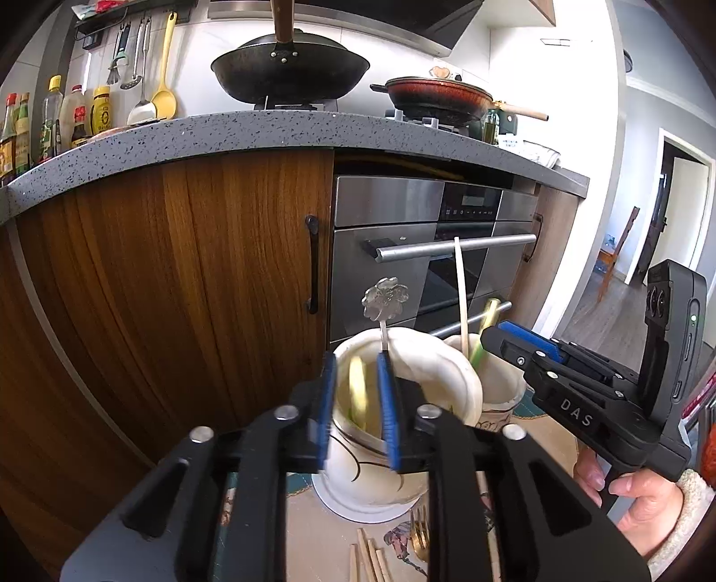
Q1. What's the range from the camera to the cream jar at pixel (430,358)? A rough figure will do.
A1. Approximately 15 centimetres

